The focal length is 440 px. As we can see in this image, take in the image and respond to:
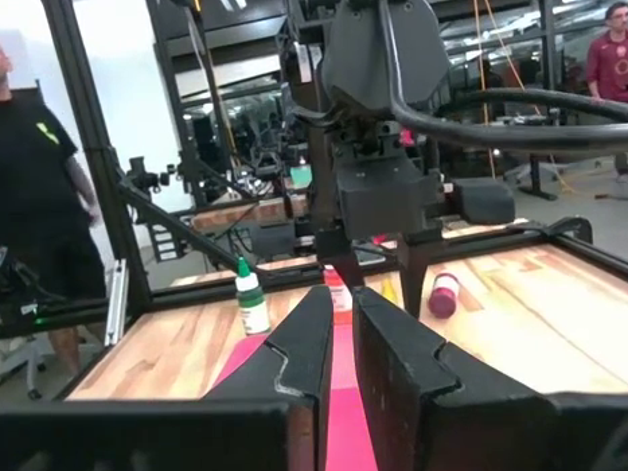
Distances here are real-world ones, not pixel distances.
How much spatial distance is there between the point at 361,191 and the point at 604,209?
4333mm

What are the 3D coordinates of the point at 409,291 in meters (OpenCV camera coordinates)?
(0.070, 0.041, 0.322)

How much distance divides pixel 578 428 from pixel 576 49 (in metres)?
5.451

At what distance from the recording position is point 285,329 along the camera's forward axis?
0.266 feet

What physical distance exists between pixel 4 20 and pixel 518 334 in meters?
3.995

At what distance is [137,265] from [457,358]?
30.68 inches

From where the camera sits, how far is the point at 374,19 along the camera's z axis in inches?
8.82

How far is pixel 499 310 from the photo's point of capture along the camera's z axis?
0.555 metres

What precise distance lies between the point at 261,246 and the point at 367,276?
465 millimetres

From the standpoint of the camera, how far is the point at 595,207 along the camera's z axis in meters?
3.888

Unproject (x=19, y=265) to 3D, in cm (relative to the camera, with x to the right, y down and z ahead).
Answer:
(-54.4, 5.6, 79.2)

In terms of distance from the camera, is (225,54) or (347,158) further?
(225,54)

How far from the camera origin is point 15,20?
3.150 meters

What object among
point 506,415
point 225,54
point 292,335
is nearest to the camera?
point 506,415

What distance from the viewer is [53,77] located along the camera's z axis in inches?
127.96

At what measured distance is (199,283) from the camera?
0.849m

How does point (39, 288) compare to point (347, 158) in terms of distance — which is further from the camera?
point (39, 288)

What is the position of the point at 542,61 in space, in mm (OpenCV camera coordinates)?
(2364, -1802, 4530)

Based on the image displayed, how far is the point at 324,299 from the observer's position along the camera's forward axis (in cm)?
9.9

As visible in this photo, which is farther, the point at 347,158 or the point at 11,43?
the point at 11,43

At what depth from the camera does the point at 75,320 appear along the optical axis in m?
0.802

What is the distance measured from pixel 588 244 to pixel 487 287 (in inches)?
7.83

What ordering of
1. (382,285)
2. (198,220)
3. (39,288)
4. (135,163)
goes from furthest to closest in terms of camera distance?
(135,163) > (198,220) > (39,288) > (382,285)
